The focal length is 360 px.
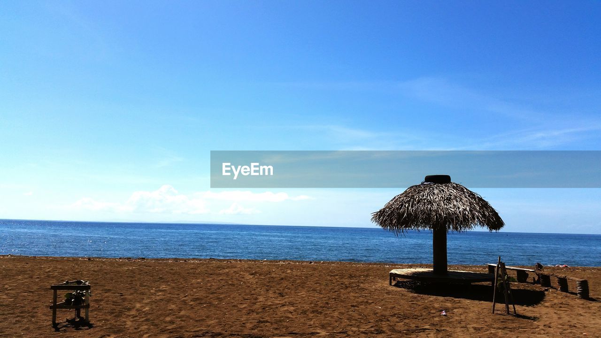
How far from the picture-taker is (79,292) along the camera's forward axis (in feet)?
26.6

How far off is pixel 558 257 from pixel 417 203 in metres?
51.8

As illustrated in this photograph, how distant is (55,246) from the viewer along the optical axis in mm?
56250

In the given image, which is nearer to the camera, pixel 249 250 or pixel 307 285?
pixel 307 285

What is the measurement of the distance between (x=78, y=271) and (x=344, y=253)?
122 ft

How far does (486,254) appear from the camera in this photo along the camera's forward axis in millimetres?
52656

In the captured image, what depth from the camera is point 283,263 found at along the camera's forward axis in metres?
23.5

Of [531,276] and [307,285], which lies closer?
[307,285]

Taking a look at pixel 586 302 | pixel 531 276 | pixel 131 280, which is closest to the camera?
pixel 586 302

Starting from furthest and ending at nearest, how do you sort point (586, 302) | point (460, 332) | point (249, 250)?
1. point (249, 250)
2. point (586, 302)
3. point (460, 332)

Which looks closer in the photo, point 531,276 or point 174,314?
point 174,314

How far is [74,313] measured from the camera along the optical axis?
8.70 meters

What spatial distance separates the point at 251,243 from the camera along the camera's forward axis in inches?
2766

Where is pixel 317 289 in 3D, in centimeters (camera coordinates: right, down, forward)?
(61, 430, 1276)

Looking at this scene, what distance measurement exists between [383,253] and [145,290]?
39927 mm

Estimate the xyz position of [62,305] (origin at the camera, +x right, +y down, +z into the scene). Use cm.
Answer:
(-516, 296, 775)

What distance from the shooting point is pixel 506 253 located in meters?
58.2

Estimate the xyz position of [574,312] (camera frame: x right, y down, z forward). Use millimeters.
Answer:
(7371, 3853, 9594)

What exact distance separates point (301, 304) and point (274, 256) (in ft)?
115

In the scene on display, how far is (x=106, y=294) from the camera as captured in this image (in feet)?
36.7

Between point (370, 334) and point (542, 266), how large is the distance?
1237 cm

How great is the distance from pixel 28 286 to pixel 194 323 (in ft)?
25.1

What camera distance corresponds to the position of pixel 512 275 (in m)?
18.0
